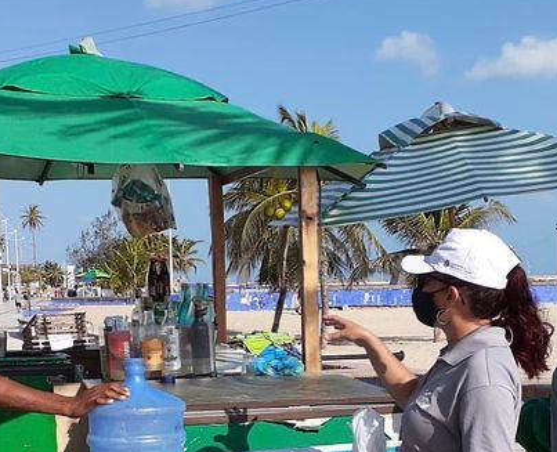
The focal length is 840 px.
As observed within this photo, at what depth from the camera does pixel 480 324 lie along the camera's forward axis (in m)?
2.48

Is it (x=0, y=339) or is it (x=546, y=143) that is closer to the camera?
(x=0, y=339)

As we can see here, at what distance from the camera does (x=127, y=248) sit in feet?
167

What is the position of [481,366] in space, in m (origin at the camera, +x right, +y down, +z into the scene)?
(0.56, 0.39, 2.30)

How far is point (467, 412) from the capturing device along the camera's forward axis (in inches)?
88.9

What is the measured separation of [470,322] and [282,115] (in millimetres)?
26178

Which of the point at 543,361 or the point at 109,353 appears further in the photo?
the point at 109,353

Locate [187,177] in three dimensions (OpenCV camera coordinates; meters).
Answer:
(-0.77, -0.41, 7.08)

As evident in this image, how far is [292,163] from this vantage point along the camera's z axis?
165 inches

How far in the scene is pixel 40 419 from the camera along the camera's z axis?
438 centimetres

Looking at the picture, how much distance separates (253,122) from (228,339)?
9.00 feet

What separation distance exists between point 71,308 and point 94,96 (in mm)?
48121

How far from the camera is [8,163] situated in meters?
6.56

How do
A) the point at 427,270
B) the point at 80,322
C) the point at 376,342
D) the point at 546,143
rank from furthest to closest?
the point at 80,322, the point at 546,143, the point at 376,342, the point at 427,270

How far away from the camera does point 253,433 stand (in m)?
3.75

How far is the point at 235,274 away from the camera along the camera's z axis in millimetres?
28314

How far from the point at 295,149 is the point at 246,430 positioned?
4.71 ft

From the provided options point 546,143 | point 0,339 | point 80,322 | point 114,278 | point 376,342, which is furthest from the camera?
point 114,278

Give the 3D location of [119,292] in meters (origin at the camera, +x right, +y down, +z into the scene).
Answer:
(-11.09, 4.64, 58.52)

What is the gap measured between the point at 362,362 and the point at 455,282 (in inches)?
201

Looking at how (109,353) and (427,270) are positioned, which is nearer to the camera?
(427,270)

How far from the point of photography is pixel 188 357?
464 centimetres

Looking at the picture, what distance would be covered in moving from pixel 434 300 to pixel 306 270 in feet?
6.59
